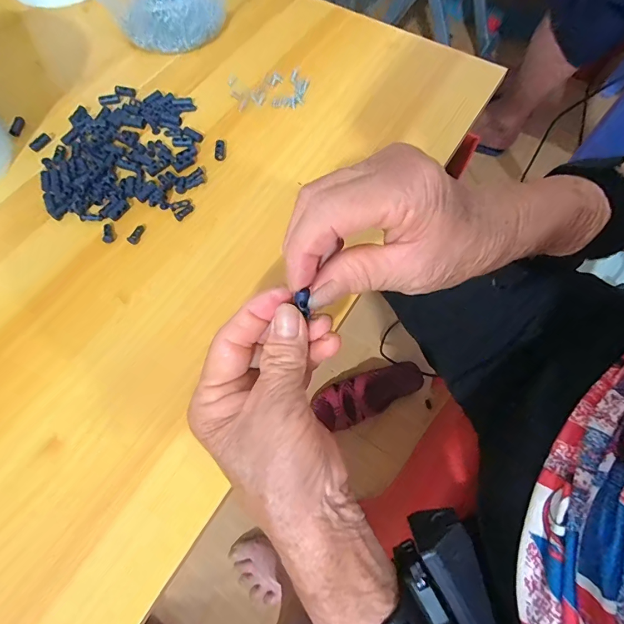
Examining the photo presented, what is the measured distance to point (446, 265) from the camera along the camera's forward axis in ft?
0.621

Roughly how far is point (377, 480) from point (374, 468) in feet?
0.065

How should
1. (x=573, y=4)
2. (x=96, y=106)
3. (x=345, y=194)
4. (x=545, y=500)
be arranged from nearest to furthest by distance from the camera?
(x=345, y=194) → (x=545, y=500) → (x=96, y=106) → (x=573, y=4)

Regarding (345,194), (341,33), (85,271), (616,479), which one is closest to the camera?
(345,194)

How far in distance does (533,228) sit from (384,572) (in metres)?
0.199

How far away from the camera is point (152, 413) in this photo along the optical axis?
257 millimetres

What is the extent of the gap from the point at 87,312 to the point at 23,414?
76 millimetres

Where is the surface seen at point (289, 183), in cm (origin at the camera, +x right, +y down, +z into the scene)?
(-1.9, -11.0, 32.6)

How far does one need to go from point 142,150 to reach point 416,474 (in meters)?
0.443

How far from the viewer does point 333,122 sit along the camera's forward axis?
1.165 ft

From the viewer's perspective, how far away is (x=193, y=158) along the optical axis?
13.06 inches

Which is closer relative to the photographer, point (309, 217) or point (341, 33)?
point (309, 217)

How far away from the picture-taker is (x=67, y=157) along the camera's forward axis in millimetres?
330

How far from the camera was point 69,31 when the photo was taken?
0.414m

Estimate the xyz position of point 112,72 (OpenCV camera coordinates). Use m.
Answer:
(-0.198, -0.238, 0.380)

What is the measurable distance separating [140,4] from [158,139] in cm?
19.0

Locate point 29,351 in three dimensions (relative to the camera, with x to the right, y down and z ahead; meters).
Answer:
(-0.195, 0.027, 0.263)

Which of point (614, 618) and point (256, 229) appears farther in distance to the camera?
point (256, 229)

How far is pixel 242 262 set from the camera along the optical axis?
11.58 inches

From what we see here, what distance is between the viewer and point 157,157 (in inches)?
13.07

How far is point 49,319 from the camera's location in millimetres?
274

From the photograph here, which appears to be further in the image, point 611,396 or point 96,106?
point 96,106
